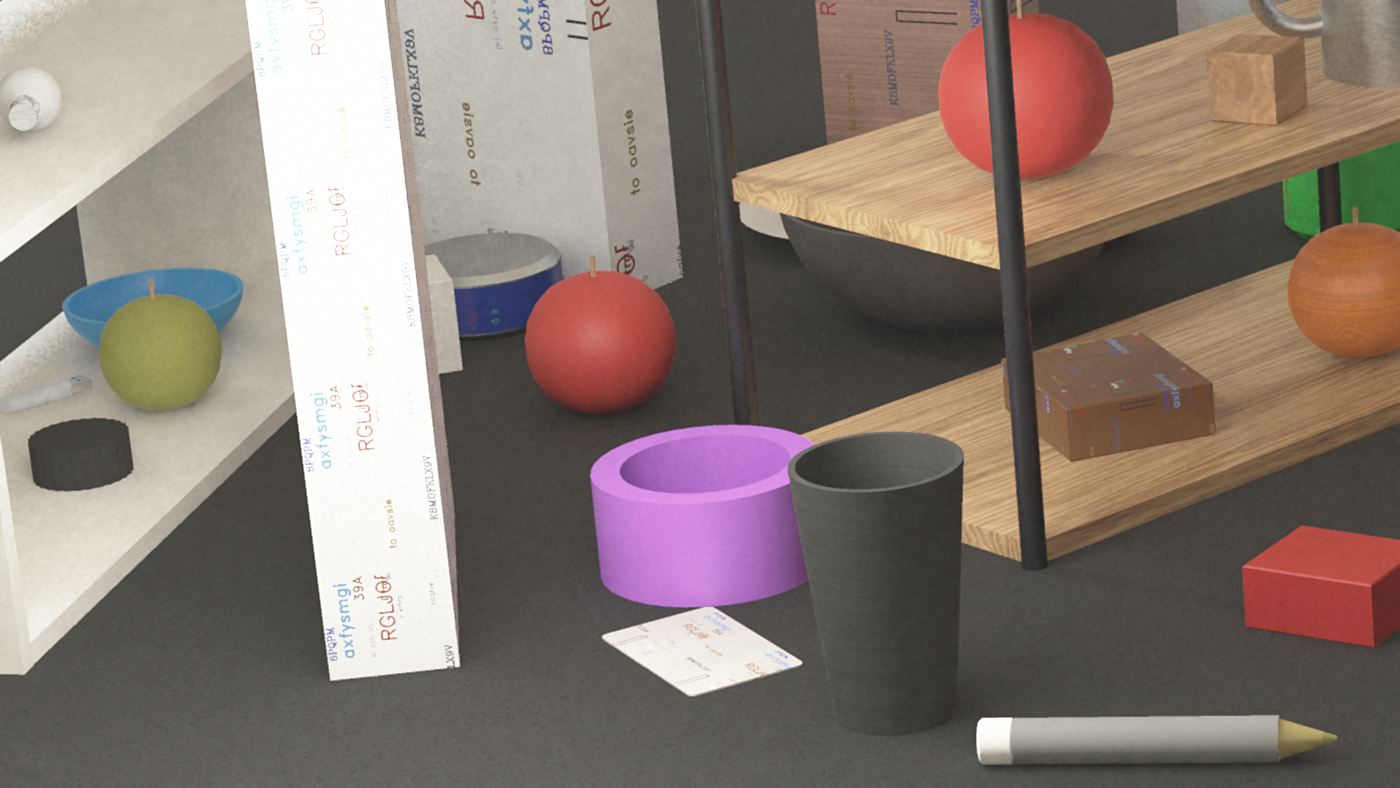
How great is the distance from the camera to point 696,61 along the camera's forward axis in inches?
116.07

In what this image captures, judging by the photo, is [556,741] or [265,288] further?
[265,288]

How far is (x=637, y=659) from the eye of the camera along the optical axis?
200.0 cm

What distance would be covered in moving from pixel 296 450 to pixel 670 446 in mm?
260

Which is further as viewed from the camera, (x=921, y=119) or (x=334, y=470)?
(x=921, y=119)

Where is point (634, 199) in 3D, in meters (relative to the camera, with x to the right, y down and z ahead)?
(-0.034, -0.102, 2.477)

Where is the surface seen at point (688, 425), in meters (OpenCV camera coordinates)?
(-0.006, 0.015, 2.286)

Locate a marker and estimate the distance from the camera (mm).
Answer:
(1143, 740), 1839 mm

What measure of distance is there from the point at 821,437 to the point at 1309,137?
27.1 centimetres

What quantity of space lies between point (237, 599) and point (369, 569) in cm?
13.9

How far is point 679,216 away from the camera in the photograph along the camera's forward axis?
2.63 metres

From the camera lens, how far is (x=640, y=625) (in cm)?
203.7

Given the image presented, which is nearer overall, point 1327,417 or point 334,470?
point 334,470

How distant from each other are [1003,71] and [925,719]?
0.931ft

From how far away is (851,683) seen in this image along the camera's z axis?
6.218ft

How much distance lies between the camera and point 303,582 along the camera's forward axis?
2.13 metres

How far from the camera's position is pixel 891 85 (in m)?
2.64

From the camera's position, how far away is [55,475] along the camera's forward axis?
224.4 cm
